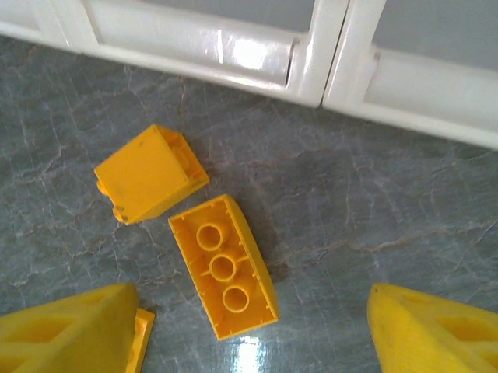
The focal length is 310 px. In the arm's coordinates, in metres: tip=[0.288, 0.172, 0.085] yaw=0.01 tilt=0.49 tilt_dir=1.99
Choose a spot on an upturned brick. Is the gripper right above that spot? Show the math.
Upturned brick: pixel (223, 268)
Spot straight below the gripper: (280, 249)
Gap right in the picture ≈ -0.025 m
Gap up in the picture ≈ -0.006 m
Picture right, in the arm's axes = (cos(yaw), sin(yaw)) = (cos(0.01), sin(0.01)) = (1.000, 0.010)
Picture up, in the arm's axes = (-sin(yaw), cos(yaw)) = (-0.010, 1.000)
Move = gap right × picture right + gap up × picture up = -0.025 × (1.000, 0.010) + (-0.006) × (-0.010, 1.000) = (-0.025, -0.006) m
Target = tip + move = (0.288, 0.172) + (-0.025, -0.006) = (0.263, 0.166) m
Length of the move = √((-0.025)² + (-0.006)²) = 0.026 m
Lined up (within 0.02 m)? 0.026 ≥ 0.02, so no
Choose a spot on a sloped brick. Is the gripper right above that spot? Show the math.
Sloped brick: pixel (149, 173)
Spot straight below the gripper: (280, 249)
Gap right in the picture ≈ -0.057 m
Gap up in the picture ≈ 0.041 m
Picture right, in the arm's axes = (cos(yaw), sin(yaw)) = (cos(0.01), sin(0.01)) = (1.000, 0.010)
Picture up, in the arm's axes = (-sin(yaw), cos(yaw)) = (-0.010, 1.000)
Move = gap right × picture right + gap up × picture up = -0.057 × (1.000, 0.010) + 0.041 × (-0.010, 1.000) = (-0.057, 0.040) m
Target = tip + move = (0.288, 0.172) + (-0.057, 0.040) = (0.231, 0.212) m
Length of the move = √((-0.057)² + 0.040²) = 0.070 m
Lined up (within 0.02 m)? 0.070 ≥ 0.02, so no
